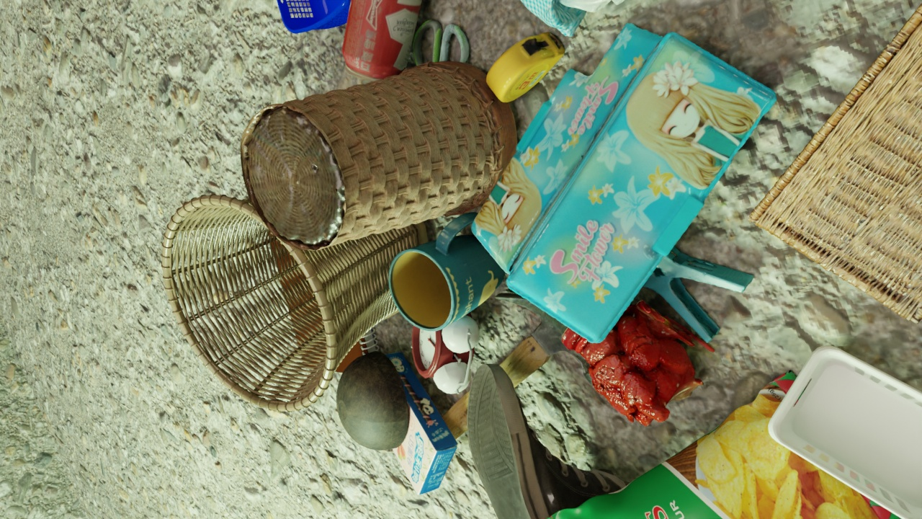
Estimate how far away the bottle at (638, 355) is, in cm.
57.3
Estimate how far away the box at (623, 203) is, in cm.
52.9
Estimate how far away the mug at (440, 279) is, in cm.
66.3
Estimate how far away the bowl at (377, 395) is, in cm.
80.6
